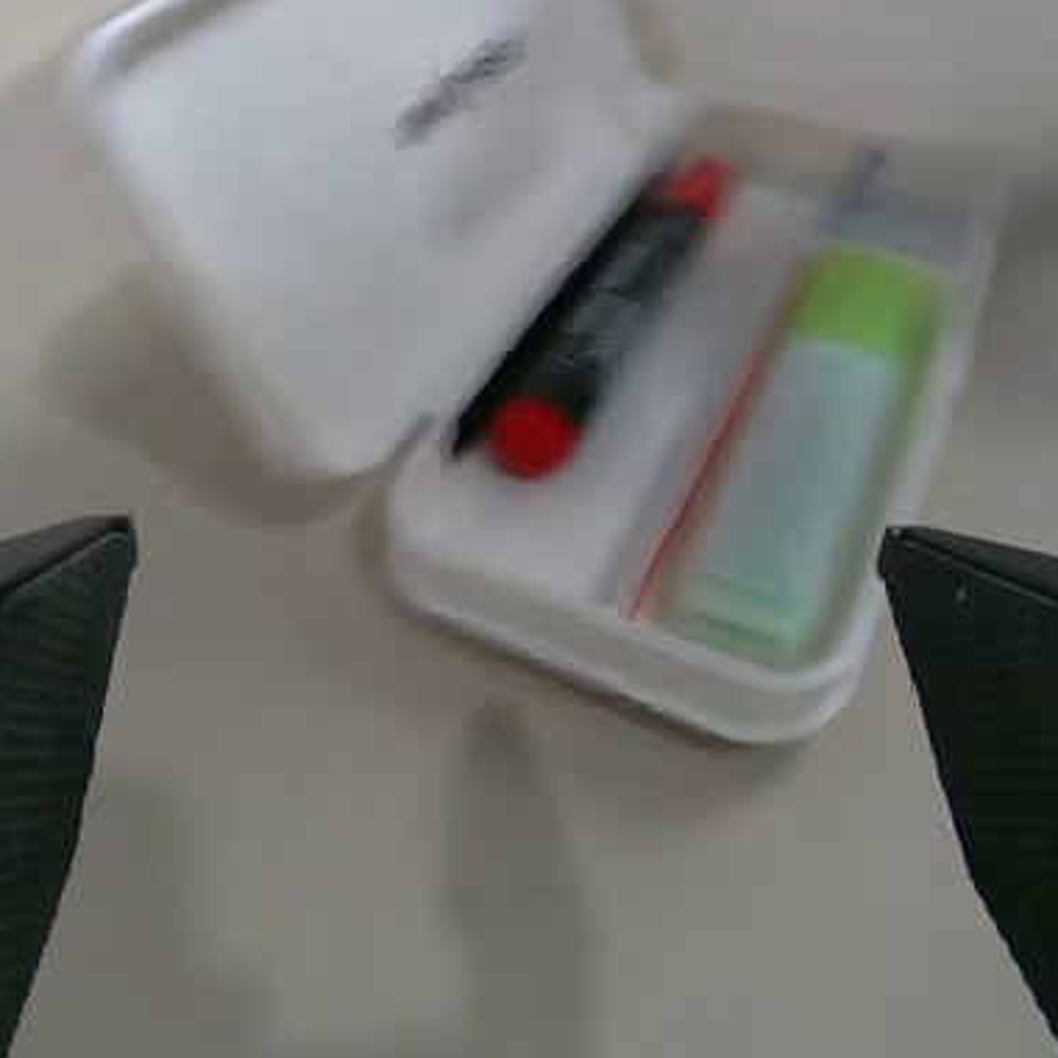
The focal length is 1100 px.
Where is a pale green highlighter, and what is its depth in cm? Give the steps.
Position in the image: (769, 566)
Edges: (747, 424), (881, 486)
Span in pixels = √((881 − 747)² + (486 − 424)²) = 148 px
Actual span ≈ 2.9 cm
Depth = focal length × actual span ÷ span in pixels = 1100 × 2.9 ÷ 148 = 21.6 cm
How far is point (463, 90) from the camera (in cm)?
22.2
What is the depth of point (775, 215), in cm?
28.0
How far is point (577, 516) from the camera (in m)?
0.206
